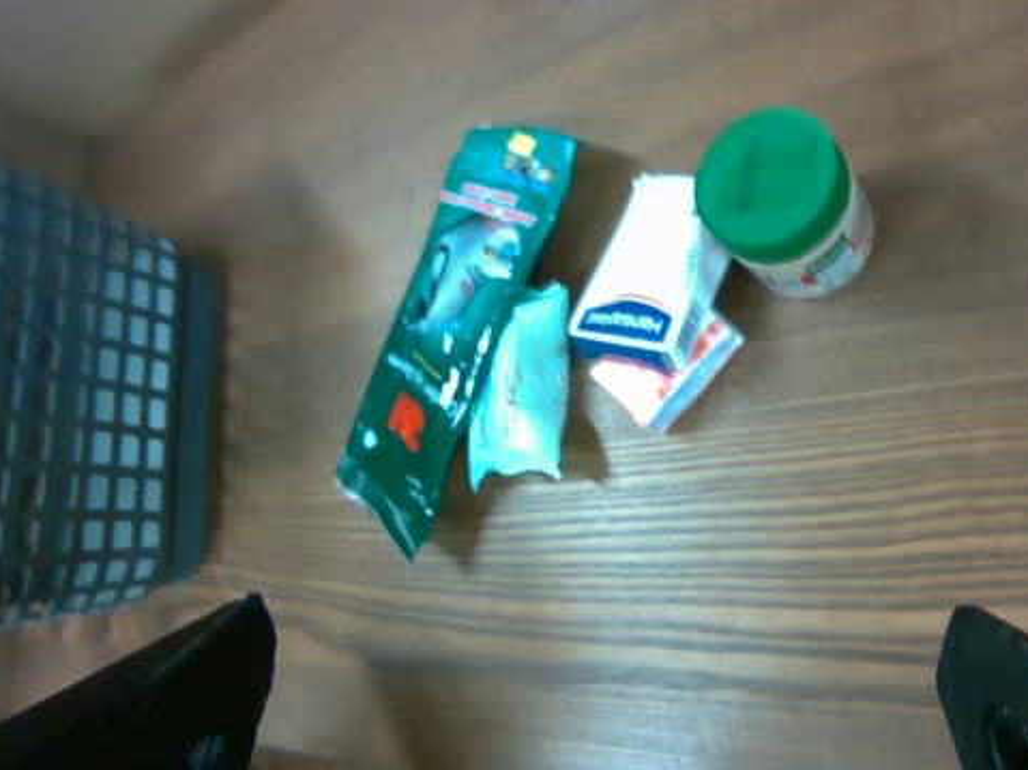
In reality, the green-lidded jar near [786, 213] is 0.062 meters wide.
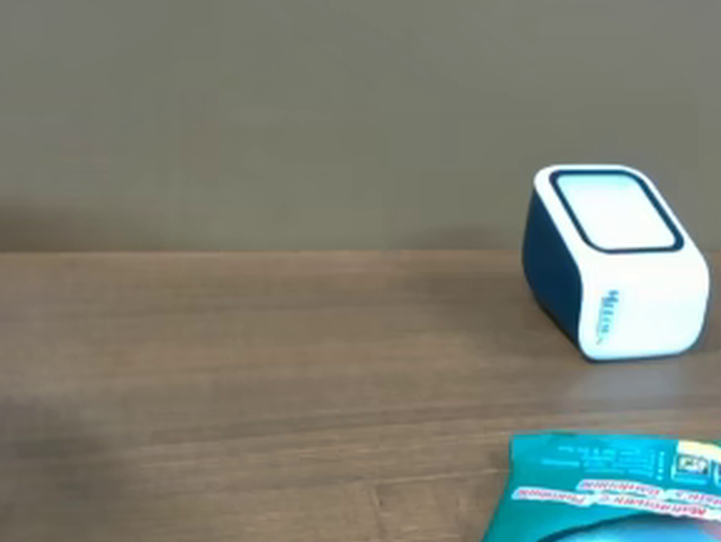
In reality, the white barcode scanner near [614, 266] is 0.116 meters wide.
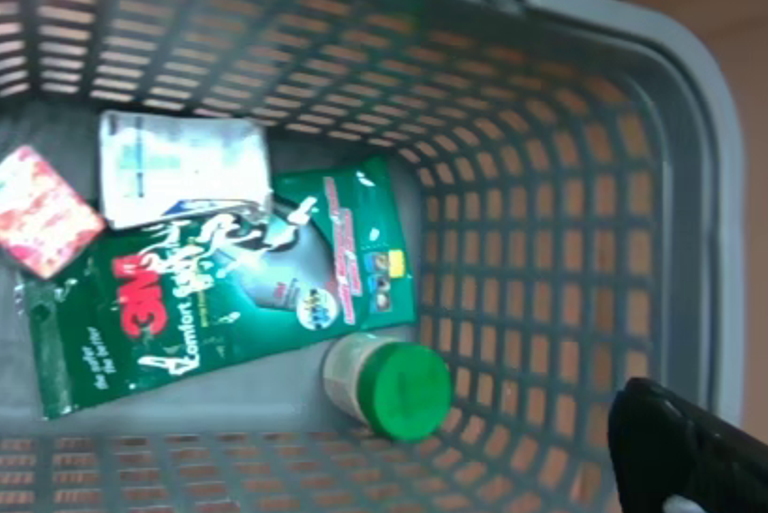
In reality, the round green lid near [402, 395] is 0.069 meters wide.
